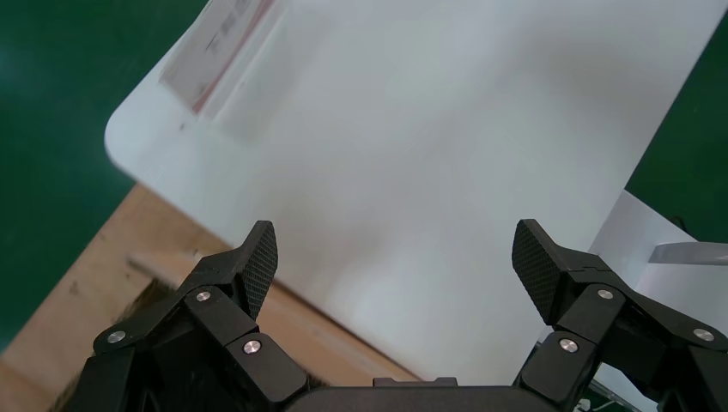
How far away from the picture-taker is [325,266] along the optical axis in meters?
0.49

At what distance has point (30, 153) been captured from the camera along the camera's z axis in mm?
1132

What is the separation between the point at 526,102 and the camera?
544mm

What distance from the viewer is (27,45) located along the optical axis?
3.767 ft

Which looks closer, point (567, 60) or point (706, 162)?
point (567, 60)

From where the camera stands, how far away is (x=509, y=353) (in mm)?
504

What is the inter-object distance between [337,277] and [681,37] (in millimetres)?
648

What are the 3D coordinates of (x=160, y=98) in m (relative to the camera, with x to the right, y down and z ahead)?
(-0.266, -0.146, 0.482)

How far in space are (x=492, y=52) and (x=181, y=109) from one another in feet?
1.45

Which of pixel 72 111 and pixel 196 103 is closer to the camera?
pixel 196 103

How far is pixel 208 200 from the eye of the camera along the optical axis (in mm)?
483

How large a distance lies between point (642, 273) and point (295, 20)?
930 millimetres

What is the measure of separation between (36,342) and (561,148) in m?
1.23

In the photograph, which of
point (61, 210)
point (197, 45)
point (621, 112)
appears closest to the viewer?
point (197, 45)

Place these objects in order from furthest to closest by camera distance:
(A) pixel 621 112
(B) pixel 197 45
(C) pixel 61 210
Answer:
(C) pixel 61 210 → (A) pixel 621 112 → (B) pixel 197 45

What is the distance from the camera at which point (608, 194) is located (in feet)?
1.82

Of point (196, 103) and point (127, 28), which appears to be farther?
point (127, 28)

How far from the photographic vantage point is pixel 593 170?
55.0cm

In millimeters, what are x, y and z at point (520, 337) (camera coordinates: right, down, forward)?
(214, 175, 510)

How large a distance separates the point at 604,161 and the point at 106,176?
1.32 m

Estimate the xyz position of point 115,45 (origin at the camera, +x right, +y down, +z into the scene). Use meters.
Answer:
(-0.808, -0.536, 1.197)

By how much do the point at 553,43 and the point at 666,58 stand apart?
0.19 metres

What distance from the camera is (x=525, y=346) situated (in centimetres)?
51.0
